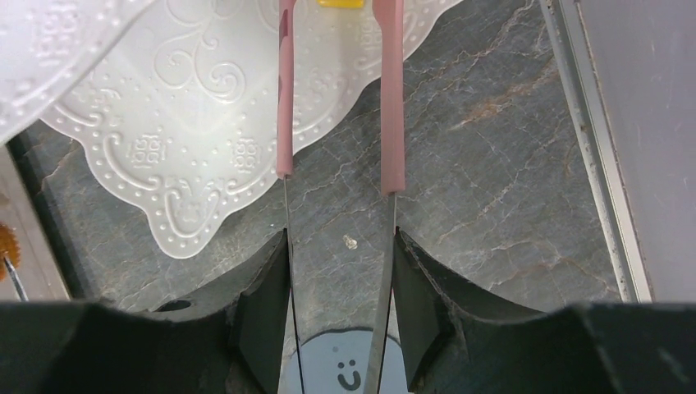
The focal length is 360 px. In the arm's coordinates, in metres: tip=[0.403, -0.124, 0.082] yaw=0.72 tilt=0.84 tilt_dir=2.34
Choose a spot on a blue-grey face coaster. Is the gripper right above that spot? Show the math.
Blue-grey face coaster: pixel (336, 350)
Spot straight below the gripper: (349, 219)
Offset right in the image ≈ -0.009 m
Offset up in the image ≈ -0.086 m
Image right, in the arm's axes = (cos(yaw), sin(yaw)) = (cos(0.72), sin(0.72)) = (0.752, 0.659)
Image up, in the arm's axes = (-sin(yaw), cos(yaw)) = (-0.659, 0.752)
Move = offset right × image right + offset up × image up = -0.009 × (0.752, 0.659) + (-0.086) × (-0.659, 0.752) = (0.050, -0.071) m
Target = tip + move = (0.403, -0.124) + (0.050, -0.071) = (0.453, -0.195) m
Length of the move = √(0.050² + (-0.071)²) = 0.087 m
Lined up (within 0.02 m)? 0.087 ≥ 0.02, so no
